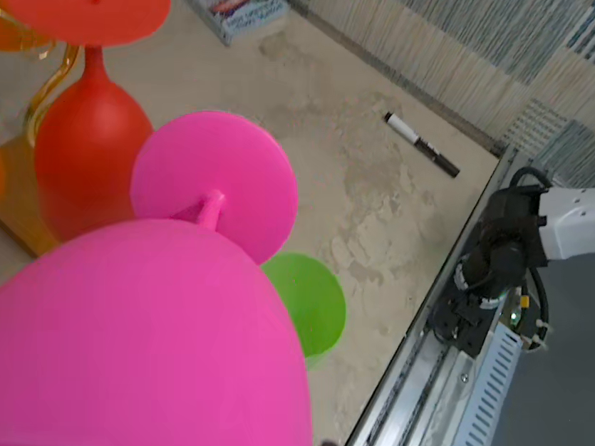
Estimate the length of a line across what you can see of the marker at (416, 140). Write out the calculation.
Actual size ≈ 14.6 cm
Endpoints: (385, 114), (457, 175)
Size in pixels = sqrt((457 - 385)^2 + (175 - 114)^2) = 94 px
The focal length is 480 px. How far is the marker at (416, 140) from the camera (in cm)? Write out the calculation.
Distance from the camera = focal length * actual size / size in pixels = 480 * 14.6 / 94 = 74.6 cm
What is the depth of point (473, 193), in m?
0.747
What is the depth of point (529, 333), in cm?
61.5
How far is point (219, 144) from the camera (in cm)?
16.0
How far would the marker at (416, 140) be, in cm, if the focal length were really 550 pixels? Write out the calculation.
Distance from the camera = focal length * actual size / size in pixels = 550 * 14.6 / 94 = 85.4 cm
